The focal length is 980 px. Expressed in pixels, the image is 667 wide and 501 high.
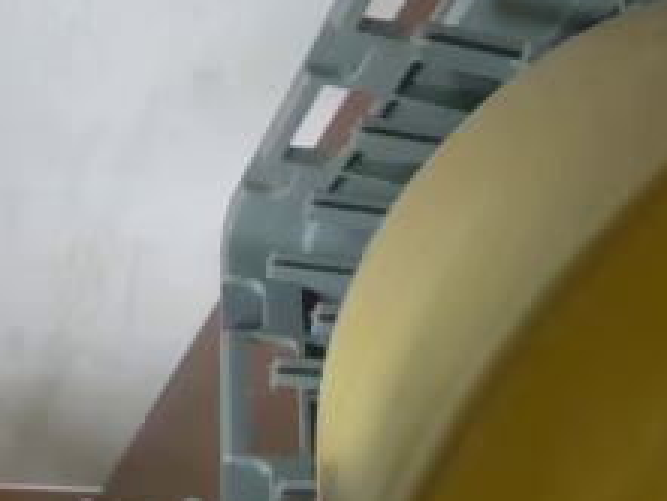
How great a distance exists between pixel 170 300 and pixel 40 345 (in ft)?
0.541

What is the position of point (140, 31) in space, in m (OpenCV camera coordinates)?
(-0.121, -0.137, 0.605)

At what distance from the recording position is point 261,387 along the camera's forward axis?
493 millimetres

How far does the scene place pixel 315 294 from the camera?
0.532 metres

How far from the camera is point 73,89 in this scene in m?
0.650

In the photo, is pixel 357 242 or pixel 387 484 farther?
pixel 357 242

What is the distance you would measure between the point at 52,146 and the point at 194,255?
0.188 m

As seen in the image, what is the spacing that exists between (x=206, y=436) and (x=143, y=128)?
32.6cm

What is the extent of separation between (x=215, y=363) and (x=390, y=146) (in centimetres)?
49.3

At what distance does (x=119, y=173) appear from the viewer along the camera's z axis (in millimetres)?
739

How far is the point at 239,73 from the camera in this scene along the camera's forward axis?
2.119 ft

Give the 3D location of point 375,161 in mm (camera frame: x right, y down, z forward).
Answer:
(20, -43, 468)

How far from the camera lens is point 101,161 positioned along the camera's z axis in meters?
0.722

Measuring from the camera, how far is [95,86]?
0.649m

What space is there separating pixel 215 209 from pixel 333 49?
1.308ft

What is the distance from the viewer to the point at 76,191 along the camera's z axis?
2.481 ft

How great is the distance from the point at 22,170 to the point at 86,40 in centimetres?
15.8

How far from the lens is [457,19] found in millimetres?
390

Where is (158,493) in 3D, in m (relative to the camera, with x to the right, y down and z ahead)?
(-0.188, 0.259, 1.067)
